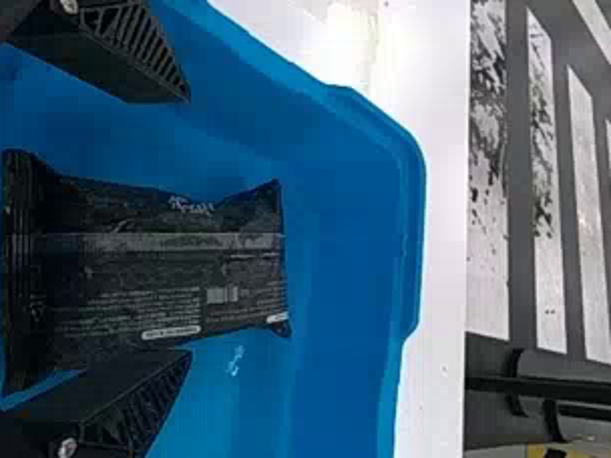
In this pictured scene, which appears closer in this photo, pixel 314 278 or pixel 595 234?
pixel 314 278

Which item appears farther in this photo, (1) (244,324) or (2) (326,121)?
(2) (326,121)

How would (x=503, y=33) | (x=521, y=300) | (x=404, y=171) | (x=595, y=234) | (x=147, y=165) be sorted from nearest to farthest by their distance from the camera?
(x=147, y=165) < (x=404, y=171) < (x=521, y=300) < (x=503, y=33) < (x=595, y=234)

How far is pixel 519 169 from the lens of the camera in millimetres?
2353

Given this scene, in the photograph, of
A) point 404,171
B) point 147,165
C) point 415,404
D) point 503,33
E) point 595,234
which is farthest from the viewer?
point 595,234

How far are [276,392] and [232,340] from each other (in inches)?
1.70

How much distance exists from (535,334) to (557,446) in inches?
21.03

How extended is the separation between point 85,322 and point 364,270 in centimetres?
14.8

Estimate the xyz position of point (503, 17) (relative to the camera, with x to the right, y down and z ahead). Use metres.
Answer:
(1.202, -1.292, 2.512)

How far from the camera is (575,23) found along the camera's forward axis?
357.7 centimetres

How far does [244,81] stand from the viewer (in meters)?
0.221

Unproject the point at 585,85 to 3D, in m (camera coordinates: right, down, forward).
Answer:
(2.397, -1.234, 3.472)

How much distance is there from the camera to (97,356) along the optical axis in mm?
181

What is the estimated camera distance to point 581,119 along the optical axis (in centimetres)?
327.7

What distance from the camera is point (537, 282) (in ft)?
7.568

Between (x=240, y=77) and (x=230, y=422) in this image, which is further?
(x=230, y=422)

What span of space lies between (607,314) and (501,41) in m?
2.151

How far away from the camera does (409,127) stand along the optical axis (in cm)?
39.5

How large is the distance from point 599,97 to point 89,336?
471.7 centimetres

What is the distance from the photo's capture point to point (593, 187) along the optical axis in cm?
320.9

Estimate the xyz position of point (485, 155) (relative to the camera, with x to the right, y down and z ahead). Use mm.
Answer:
(904, -369, 2106)

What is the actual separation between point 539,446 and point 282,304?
2.308 m

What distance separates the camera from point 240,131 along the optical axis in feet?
0.851
